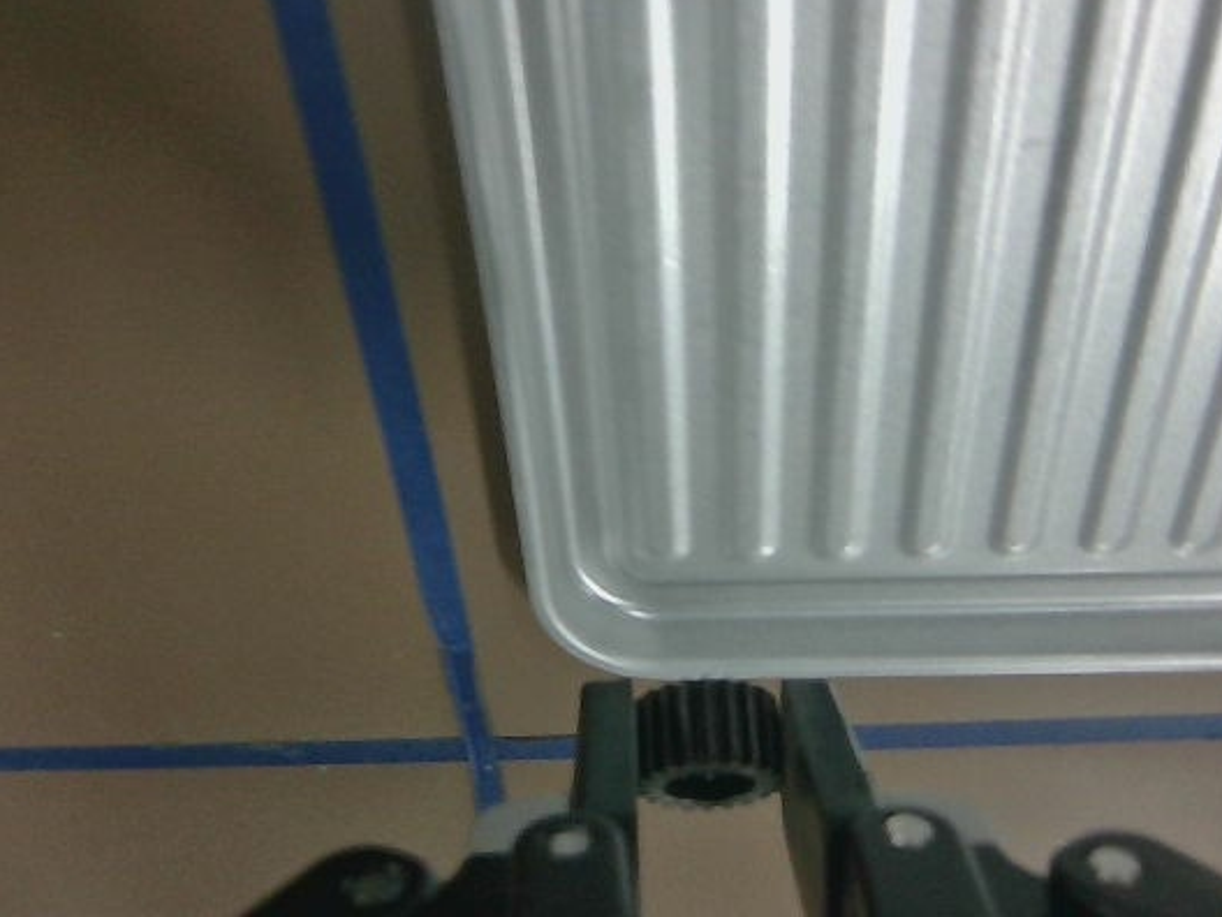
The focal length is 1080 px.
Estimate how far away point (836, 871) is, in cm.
10.8
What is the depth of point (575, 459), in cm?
26.4
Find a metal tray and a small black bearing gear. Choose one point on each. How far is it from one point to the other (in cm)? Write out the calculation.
Metal tray: pixel (913, 174), depth ≈ 22.3 cm
Small black bearing gear: pixel (707, 732), depth ≈ 14.1 cm
Gap across the image ≈ 10.0 cm
Depth gap = 22.3 − 14.1 = 8.2 cm
Total distance = √(gap across the image² + depth gap²) = √(10.0² + 8.2²) = 12.9 cm
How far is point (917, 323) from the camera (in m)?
0.241
